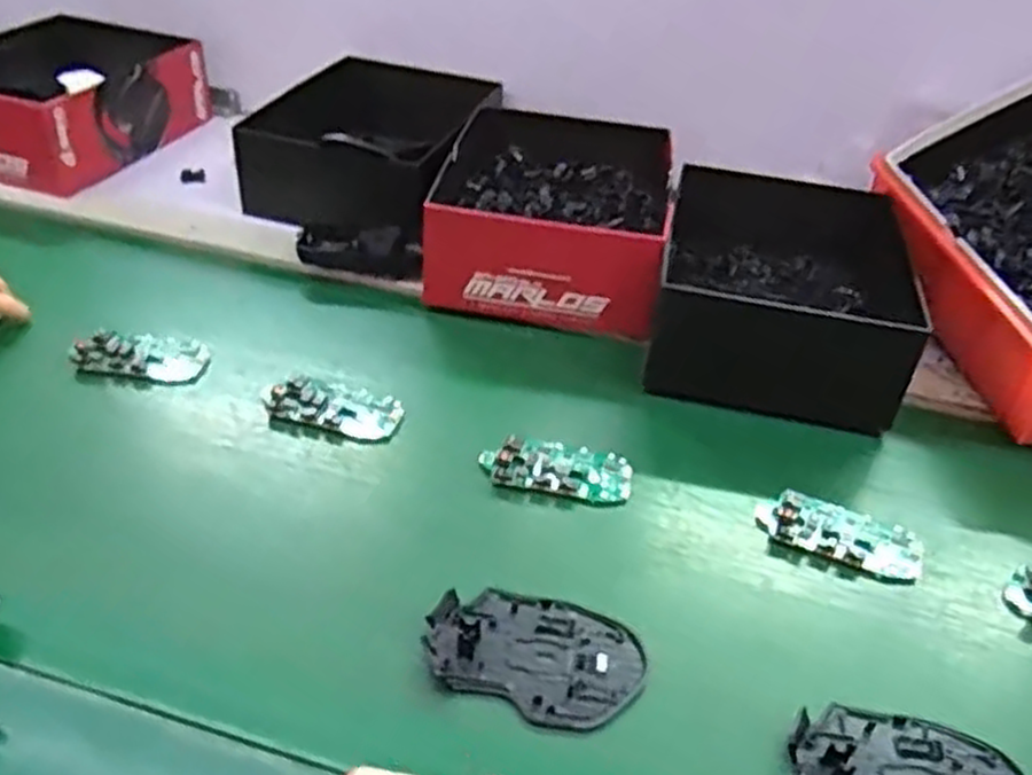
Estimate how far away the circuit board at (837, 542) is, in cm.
55.2
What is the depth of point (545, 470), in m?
0.575
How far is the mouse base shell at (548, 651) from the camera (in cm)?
46.9
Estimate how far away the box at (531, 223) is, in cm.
78.2
